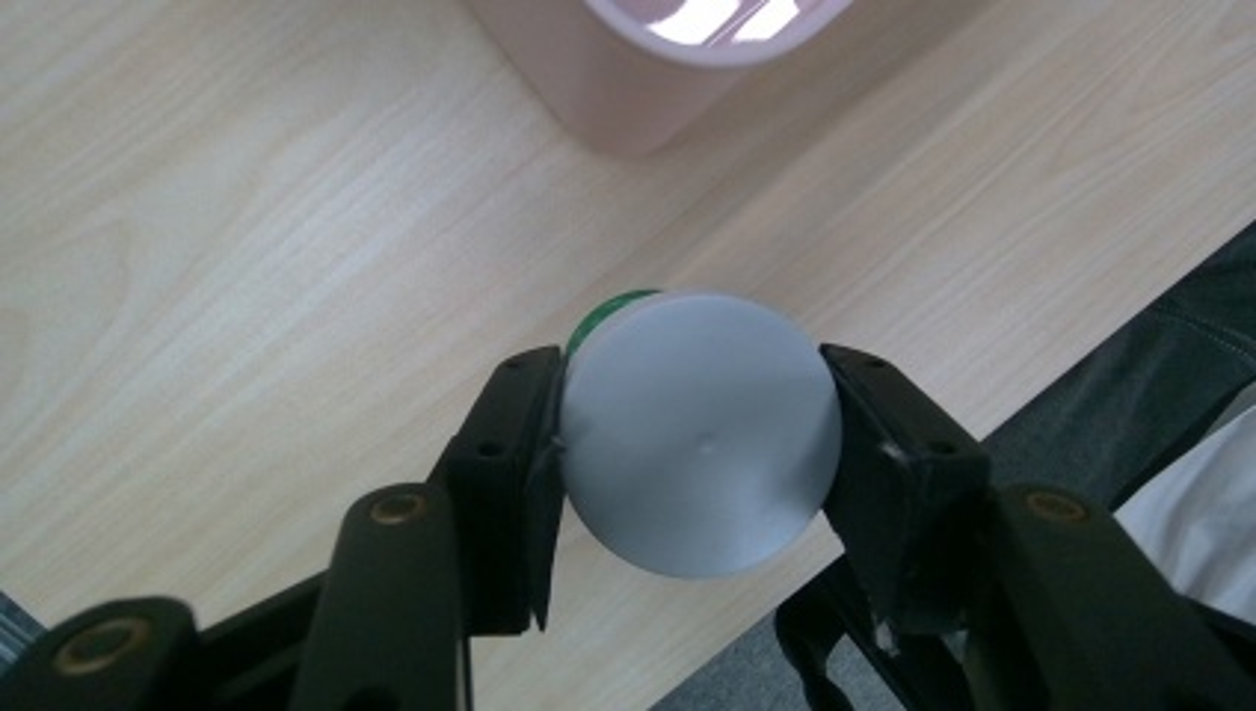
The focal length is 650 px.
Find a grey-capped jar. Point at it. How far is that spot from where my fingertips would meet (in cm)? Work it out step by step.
Where the fingertips would meet: at (683, 398), depth ≈ 11.4 cm
Grey-capped jar: at (694, 428), depth ≈ 9.0 cm
Forward = object depth - fingertip depth = 9.0 - 11.4 = -2.4 cm
Right of the fingertips ≈ 0.0 cm
Down from the fingertips ≈ 0.3 cm
Straight-line distance = sqrt(forward^2 + right^2 + down^2) = sqrt((-2.4)^2 + 0.0^2 + 0.3^2) = 2.4 cm
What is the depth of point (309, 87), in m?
0.203
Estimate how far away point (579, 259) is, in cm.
22.4
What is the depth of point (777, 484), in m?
0.091
